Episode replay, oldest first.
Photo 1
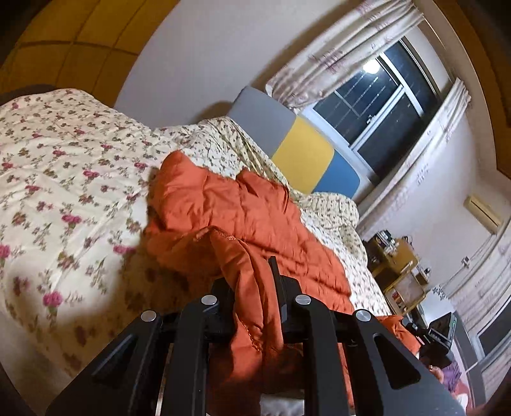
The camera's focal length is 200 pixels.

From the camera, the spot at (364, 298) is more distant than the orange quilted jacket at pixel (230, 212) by 1 ft.
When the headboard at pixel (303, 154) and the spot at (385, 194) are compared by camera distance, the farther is the spot at (385, 194).
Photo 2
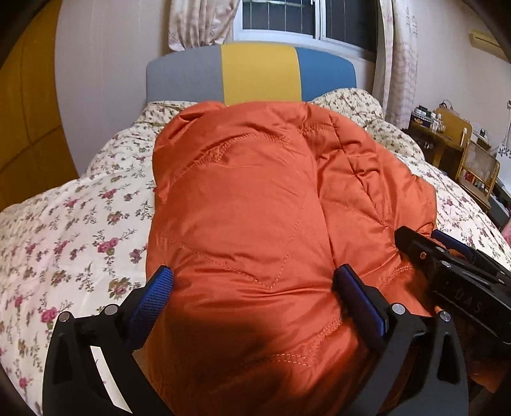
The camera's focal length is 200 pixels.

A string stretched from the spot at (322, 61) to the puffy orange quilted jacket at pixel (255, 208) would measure 4 ft.
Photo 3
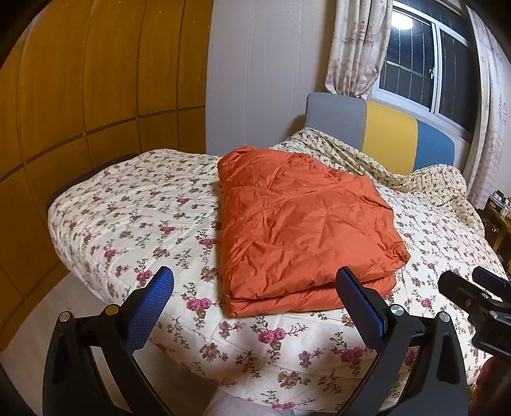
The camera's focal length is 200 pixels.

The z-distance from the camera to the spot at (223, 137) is 6 ft.
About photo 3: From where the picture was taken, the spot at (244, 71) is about 4 ft away.
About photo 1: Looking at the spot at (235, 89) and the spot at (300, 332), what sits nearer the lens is the spot at (300, 332).
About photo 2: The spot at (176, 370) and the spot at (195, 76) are 3 ft apart.
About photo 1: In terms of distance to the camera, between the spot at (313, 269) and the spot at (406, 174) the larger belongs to the spot at (406, 174).
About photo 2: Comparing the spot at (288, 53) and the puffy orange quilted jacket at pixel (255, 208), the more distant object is the spot at (288, 53).
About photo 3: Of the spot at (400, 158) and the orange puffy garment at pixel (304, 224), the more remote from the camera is the spot at (400, 158).
